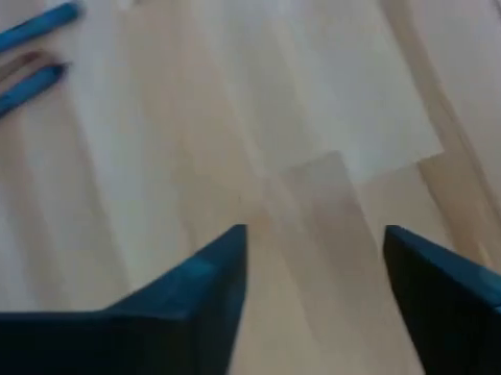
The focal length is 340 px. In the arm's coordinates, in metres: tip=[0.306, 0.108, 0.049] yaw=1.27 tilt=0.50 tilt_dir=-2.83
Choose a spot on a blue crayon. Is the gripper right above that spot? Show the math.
Blue crayon: pixel (36, 27)
Where the gripper would land: (351, 230)
Offset right in the picture ≈ -0.192 m
Offset up in the picture ≈ 0.122 m
Picture right, in the arm's axes = (cos(yaw), sin(yaw)) = (cos(1.27), sin(1.27)) = (0.296, 0.955)
Picture up, in the arm's axes = (-sin(yaw), cos(yaw)) = (-0.955, 0.296)
Move = offset right * picture right + offset up * picture up = -0.192 * (0.296, 0.955) + 0.122 * (-0.955, 0.296) = (-0.173, -0.147) m
Target = tip + move = (0.306, 0.108) + (-0.173, -0.147) = (0.133, -0.039) m
Distance to move = sqrt((-0.173)^2 + (-0.147)^2) = 0.227 m
Lined up (within 0.02 m)? 0.227 >= 0.02, so no
